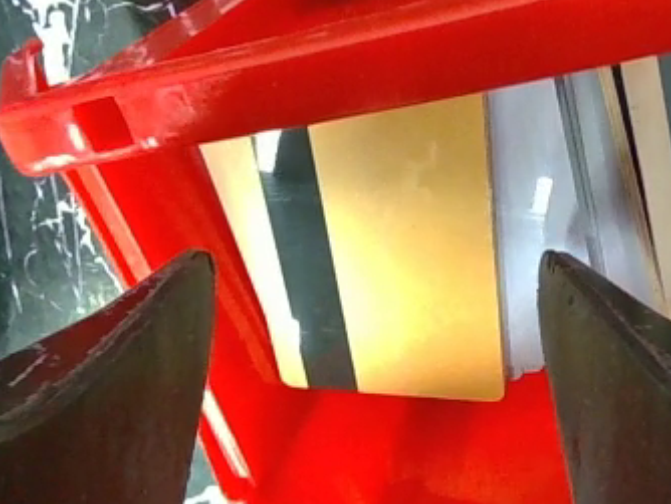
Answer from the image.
depth reading for point (571, 268) (cm):
12.9
distance from camera to point (342, 350) (cm):
18.3
point (613, 424) distance to camera (cm):
10.2
point (549, 219) z distance from camera (cm):
15.6
further back: point (109, 77) or point (366, 354):
point (366, 354)
